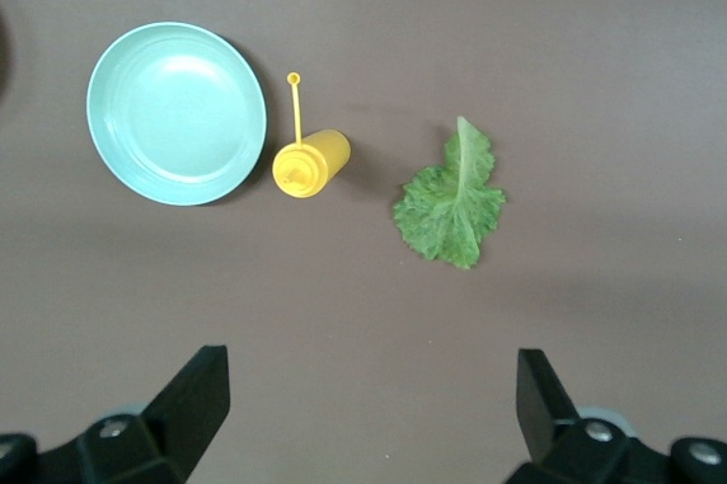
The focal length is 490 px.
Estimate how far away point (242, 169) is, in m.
0.544
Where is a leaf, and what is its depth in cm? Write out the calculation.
Position in the image: (448, 211)
Opposite edges: (418, 251), (493, 157)
Apparent size = √((493 - 418)² + (251 - 157)²) = 120 px
Actual size ≈ 14.0 cm
Distance from the camera = focal length × actual size / apparent size = 490 × 14.0 / 120 = 57.2 cm
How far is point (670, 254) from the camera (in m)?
0.567
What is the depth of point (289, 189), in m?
0.414
